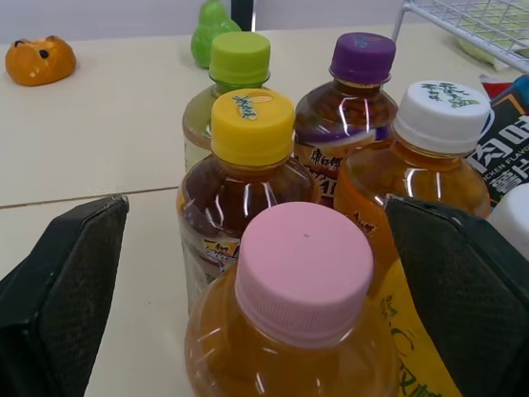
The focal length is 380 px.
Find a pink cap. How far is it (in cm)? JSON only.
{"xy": [303, 277], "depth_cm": 7.7}
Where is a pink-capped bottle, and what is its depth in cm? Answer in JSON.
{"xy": [286, 327], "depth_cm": 7.8}
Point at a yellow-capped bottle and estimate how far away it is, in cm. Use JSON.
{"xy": [250, 174], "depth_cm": 13.6}
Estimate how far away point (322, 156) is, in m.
0.20
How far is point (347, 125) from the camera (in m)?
0.19
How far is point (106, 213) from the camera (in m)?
0.09
